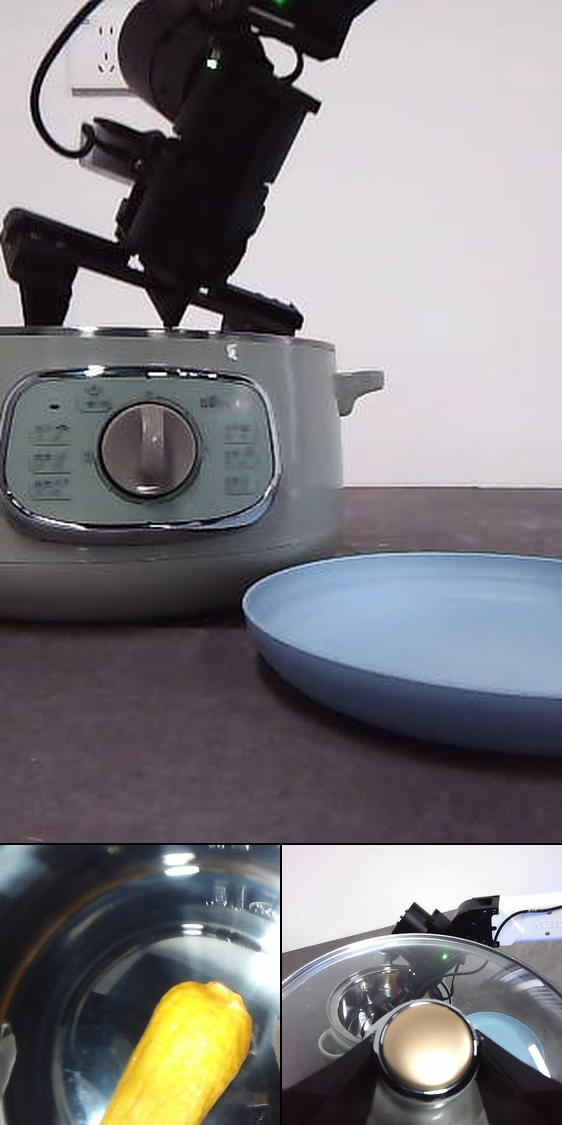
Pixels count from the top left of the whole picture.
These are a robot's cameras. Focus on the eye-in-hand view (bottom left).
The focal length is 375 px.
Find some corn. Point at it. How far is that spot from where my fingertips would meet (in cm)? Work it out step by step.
Where the fingertips would meet: pixel (147, 1035), depth ~ 13.4 cm
Corn: pixel (179, 1069), depth ~ 14.0 cm
Forward = object depth - fingertip depth = 14.0 - 13.4 = 0.6 cm
Right of the fingertips ~ 1.2 cm
Down from the fingertips ~ 1.4 cm
Total distance = sqrt(forward**2 + right**2 + down**2) = sqrt(0.6**2 + 1.2**2 + 1.4**2) = 1.9 cm
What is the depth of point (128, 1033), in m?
0.198
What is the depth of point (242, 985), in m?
0.195
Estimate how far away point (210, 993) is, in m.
0.147
